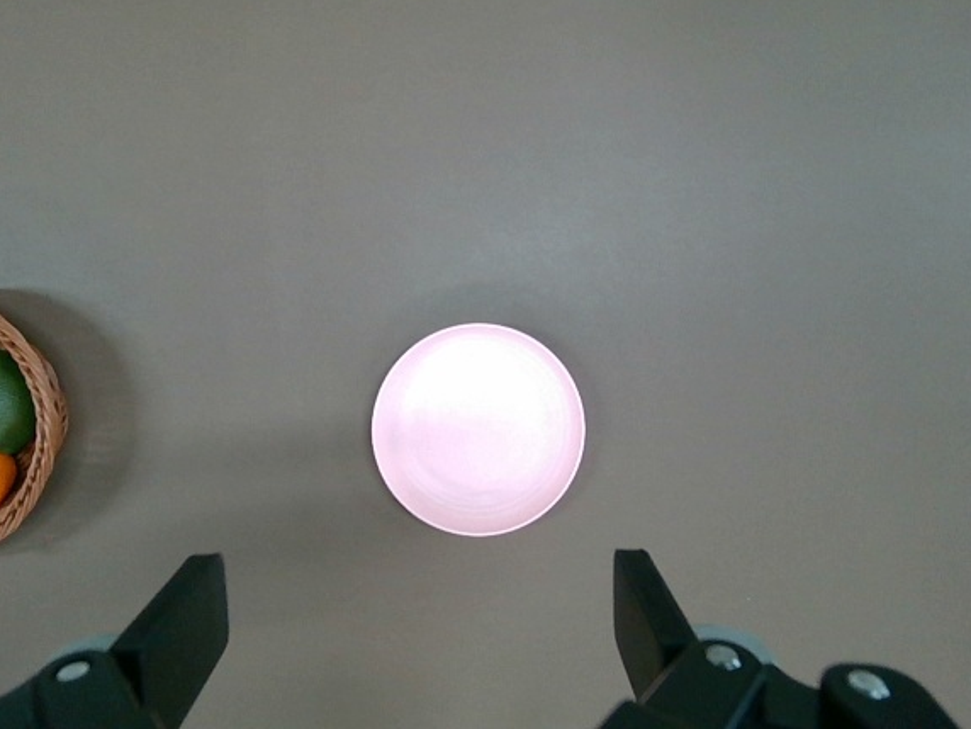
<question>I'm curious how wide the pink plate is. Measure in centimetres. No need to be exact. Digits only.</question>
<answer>19</answer>
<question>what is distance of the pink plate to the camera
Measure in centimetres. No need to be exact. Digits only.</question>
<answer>62</answer>
